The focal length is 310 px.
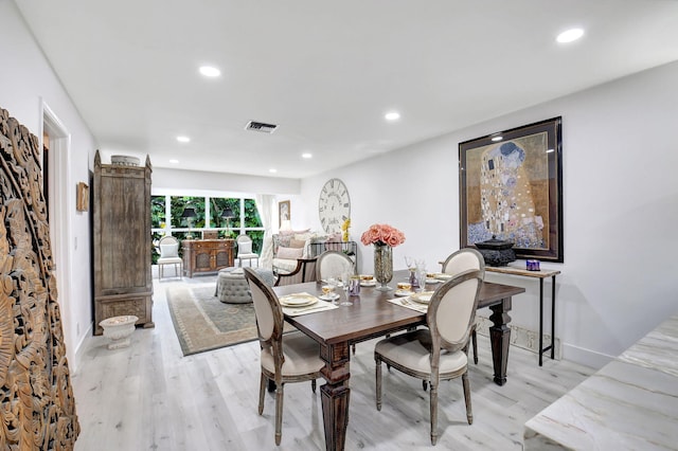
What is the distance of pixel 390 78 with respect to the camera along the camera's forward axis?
251cm

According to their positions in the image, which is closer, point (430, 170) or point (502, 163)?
point (502, 163)

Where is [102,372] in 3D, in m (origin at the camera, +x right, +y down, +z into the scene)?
(-2.05, 1.27, 2.71)

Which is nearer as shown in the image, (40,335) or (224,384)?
(40,335)

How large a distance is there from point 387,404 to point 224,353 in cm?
173

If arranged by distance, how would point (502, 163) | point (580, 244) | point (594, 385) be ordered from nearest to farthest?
point (594, 385), point (580, 244), point (502, 163)

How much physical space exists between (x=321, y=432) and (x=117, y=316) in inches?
119

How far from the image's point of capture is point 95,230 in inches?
141

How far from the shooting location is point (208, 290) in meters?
5.73

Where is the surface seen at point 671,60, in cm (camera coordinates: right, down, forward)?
(244, -121, 229)

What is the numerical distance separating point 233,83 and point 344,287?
74.7 inches

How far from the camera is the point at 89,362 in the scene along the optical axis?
2879 millimetres

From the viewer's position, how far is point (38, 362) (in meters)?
1.41

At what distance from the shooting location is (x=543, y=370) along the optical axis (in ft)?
8.98

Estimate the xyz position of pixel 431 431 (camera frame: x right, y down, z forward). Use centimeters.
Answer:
(54, 120, 181)

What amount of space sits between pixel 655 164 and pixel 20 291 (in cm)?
403

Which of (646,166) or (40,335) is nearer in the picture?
(40,335)

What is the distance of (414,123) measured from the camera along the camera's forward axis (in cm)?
363

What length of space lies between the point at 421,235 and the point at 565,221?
5.81 feet

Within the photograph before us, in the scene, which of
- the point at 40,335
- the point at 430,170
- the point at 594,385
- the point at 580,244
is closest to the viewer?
the point at 594,385

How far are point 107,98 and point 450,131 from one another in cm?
371

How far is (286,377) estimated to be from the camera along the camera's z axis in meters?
1.80

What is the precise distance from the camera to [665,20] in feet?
5.93
